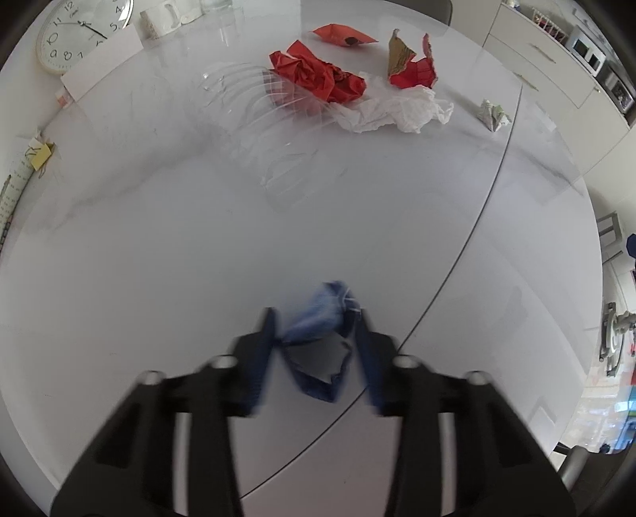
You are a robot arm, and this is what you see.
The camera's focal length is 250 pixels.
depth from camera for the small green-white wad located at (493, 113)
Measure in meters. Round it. Around 0.17 meters
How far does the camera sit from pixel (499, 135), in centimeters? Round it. Around 19 centimeters
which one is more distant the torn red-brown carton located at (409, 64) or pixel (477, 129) Pixel (477, 129)
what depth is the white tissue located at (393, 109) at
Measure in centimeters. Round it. Around 16 centimeters
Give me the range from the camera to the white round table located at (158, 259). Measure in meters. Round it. Around 0.14 meters
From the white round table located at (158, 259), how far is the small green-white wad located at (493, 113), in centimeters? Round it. Around 33 centimeters
